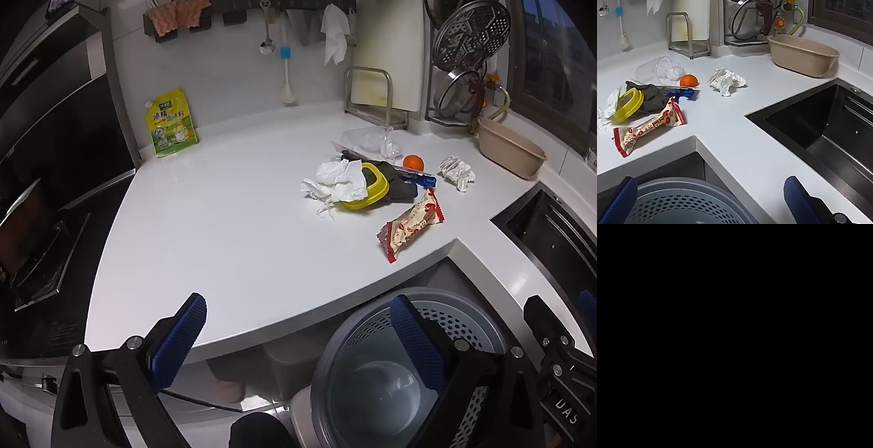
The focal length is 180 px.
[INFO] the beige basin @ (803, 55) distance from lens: 473 mm
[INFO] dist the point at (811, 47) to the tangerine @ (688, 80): 490 mm
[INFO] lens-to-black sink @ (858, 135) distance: 490 mm
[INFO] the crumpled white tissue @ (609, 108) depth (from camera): 259 mm
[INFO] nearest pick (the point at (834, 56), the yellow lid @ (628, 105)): The yellow lid @ (628, 105)
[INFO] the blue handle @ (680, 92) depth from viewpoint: 364 mm
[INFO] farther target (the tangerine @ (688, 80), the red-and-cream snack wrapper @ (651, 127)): The tangerine
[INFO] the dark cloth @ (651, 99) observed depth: 324 mm
